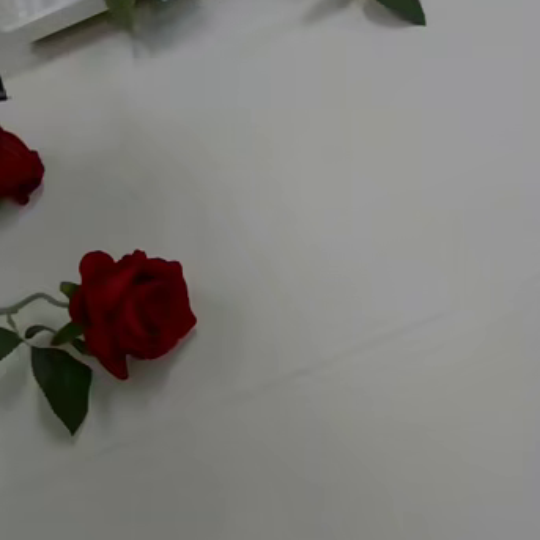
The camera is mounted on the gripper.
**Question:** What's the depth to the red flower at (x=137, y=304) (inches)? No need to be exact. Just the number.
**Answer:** 16

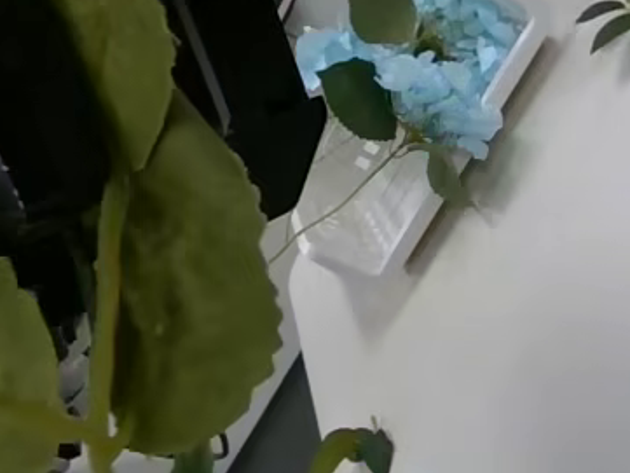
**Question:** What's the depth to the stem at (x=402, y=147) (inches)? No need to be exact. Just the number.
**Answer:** 30

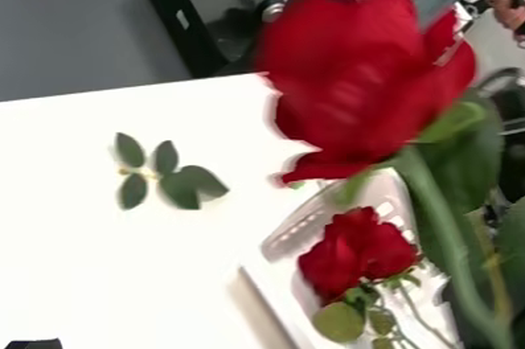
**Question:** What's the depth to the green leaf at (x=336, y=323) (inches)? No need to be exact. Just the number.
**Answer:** 23

